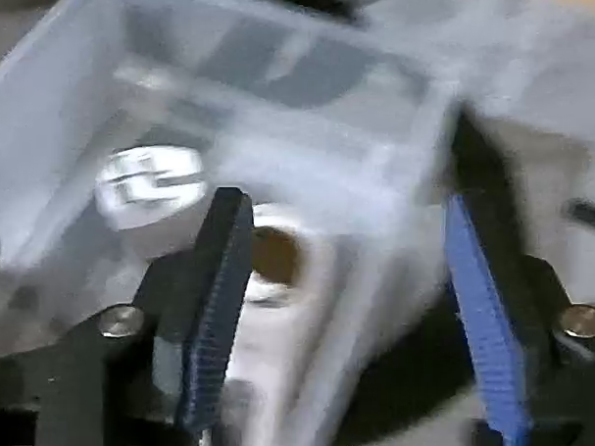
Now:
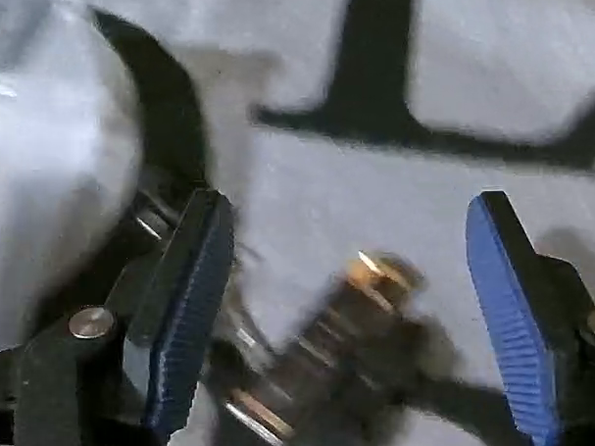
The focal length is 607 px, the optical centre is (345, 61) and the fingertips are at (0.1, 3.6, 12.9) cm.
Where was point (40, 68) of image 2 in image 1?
[328, 109]
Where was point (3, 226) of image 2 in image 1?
[323, 305]
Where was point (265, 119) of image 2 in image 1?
[578, 213]
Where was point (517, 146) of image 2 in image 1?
out of view
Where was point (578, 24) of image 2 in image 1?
out of view
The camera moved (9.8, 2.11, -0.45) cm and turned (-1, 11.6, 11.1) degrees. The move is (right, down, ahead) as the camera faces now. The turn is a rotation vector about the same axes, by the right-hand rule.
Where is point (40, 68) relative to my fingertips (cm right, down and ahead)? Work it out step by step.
Same point in image 1: (328, 109)
Lens distortion: too large to triangulate
Depth ≈ 25.0 cm
Right of the camera ≈ -13.8 cm
Down from the camera ≈ 0.3 cm
Offset = (right, down, depth) - fingertips = (-13.8, 0.3, 25.0) - (0.1, 3.6, 12.9) = (-13.9, -3.3, 12.1) cm
Between the fingers? no
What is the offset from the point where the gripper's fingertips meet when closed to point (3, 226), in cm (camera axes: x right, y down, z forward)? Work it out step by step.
Same point in image 1: (323, 305)
Lens distortion: too large to triangulate
Depth ≈ 19.8 cm
Right of the camera ≈ -13.0 cm
Down from the camera ≈ 6.3 cm
Offset = (right, down, depth) - fingertips = (-13.0, 6.3, 19.8) - (0.1, 3.6, 12.9) = (-13.1, 2.7, 6.9) cm
Between the fingers? no
